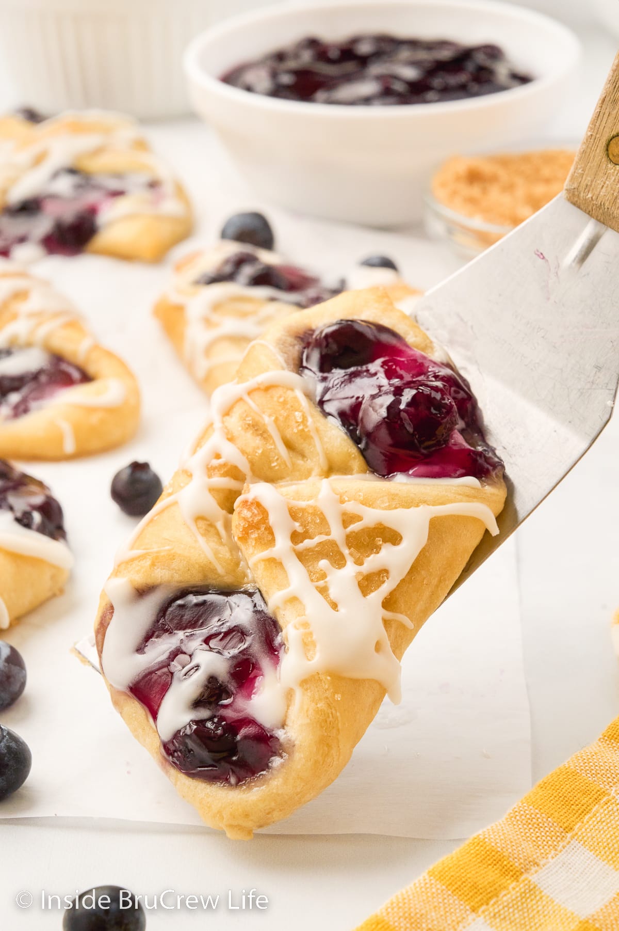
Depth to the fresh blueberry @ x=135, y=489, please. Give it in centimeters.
39 cm

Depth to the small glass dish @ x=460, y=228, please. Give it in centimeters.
46 cm

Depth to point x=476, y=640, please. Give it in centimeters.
36 cm

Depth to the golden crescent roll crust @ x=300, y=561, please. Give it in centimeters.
31 cm

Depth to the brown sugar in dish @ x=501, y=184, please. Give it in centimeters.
48 cm

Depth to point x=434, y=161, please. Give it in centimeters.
49 cm

